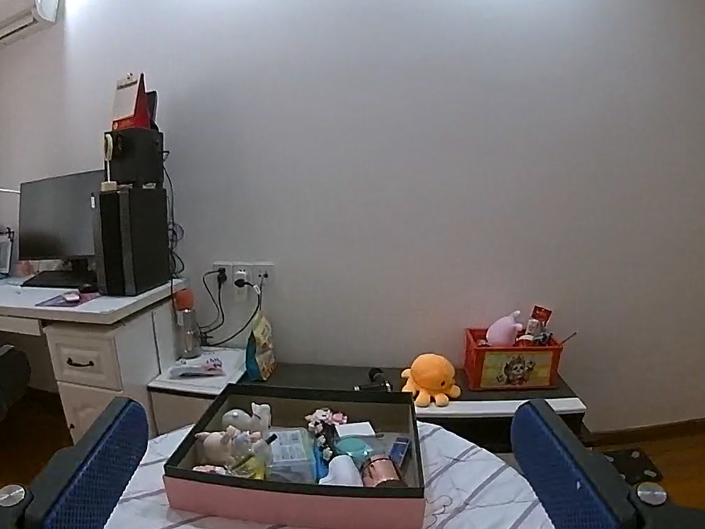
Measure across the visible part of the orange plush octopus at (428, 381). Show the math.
Actual size ≈ 17.4 cm
Edges: (421, 354), (435, 406)
Size in pixels = √((435 - 421)² + (406 - 354)²) = 54 px
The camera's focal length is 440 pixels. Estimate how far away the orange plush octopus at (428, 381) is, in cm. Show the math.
Depth = focal length · actual size / size in pixels = 440 · 17.4 / 54 = 141.8 cm
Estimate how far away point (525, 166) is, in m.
1.454
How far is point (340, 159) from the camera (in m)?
1.544
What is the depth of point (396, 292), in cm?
159.2
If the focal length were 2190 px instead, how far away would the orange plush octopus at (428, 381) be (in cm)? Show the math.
Depth = focal length · actual size / size in pixels = 2190 · 17.4 / 54 = 705.7 cm
